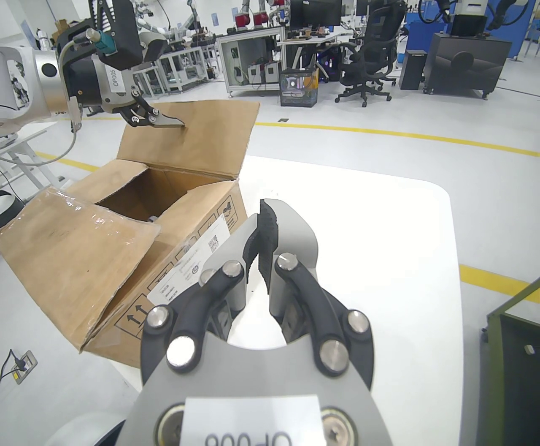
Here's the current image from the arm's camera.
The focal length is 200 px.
The spot at pixel (210, 273) — depth? (Unit: centimetres) Answer: The range from the camera to the spot at pixel (210, 273) is 8.6 centimeters.
The spot at pixel (157, 72) closer than the spot at pixel (238, 210)? Return a boolean. Answer: false
How much more remote from the camera is the spot at pixel (192, 70) than the spot at pixel (331, 9)? (Unit: centimetres) Answer: The offset in depth of the spot at pixel (192, 70) relative to the spot at pixel (331, 9) is 205.7 centimeters.
the spot at pixel (107, 297) or the spot at pixel (53, 327) nearer to camera Answer: Checking the spot at pixel (107, 297) against the spot at pixel (53, 327), the one with less depth is the spot at pixel (107, 297).
how far apart the spot at pixel (53, 327) and the spot at pixel (107, 297)
(Unit: centimetres) Answer: The straight-line distance between the spot at pixel (53, 327) and the spot at pixel (107, 297) is 132.8 centimeters.
